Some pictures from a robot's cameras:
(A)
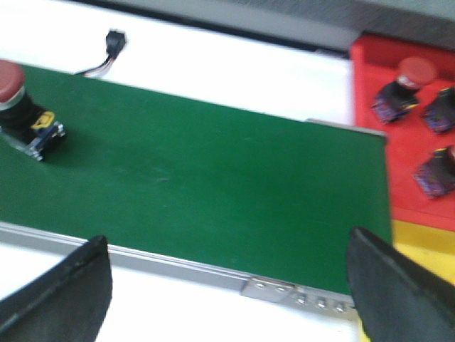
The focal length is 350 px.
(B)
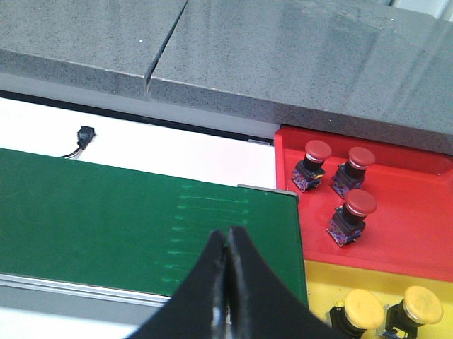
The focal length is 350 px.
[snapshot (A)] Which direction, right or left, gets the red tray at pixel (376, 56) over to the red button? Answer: left
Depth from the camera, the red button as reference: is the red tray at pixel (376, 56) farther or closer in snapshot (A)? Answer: farther
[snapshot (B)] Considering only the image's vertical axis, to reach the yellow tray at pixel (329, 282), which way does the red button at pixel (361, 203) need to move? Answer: down
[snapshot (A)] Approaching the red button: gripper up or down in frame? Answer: up
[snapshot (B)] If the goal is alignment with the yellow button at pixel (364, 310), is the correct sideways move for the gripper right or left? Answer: right
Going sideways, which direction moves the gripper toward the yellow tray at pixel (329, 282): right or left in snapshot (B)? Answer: right
